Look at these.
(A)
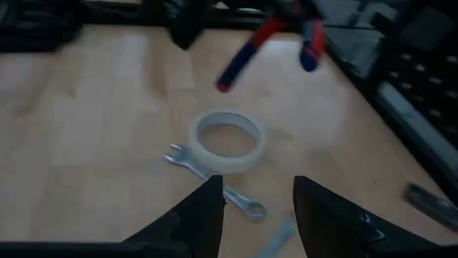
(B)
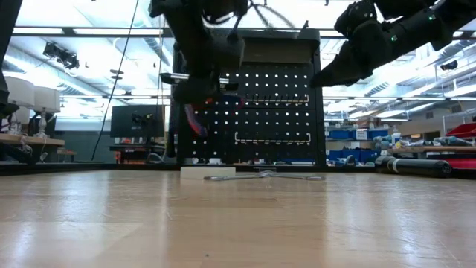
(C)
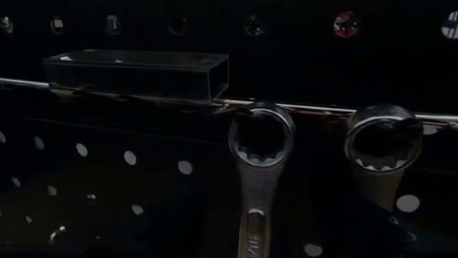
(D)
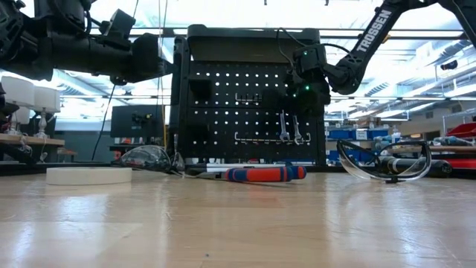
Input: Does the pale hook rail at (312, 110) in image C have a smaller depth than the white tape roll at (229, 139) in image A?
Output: yes
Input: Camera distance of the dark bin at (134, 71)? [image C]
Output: 9.2 cm
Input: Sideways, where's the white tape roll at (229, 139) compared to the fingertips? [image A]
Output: 1.5 cm left
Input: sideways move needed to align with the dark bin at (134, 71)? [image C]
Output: 4.4 cm left
